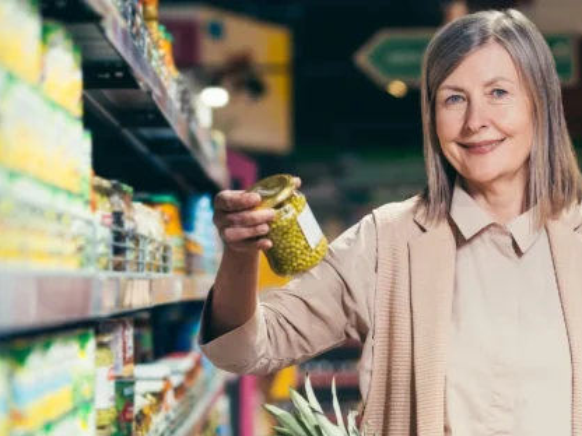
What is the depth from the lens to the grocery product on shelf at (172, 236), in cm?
379.5
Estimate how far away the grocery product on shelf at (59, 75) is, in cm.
190.5
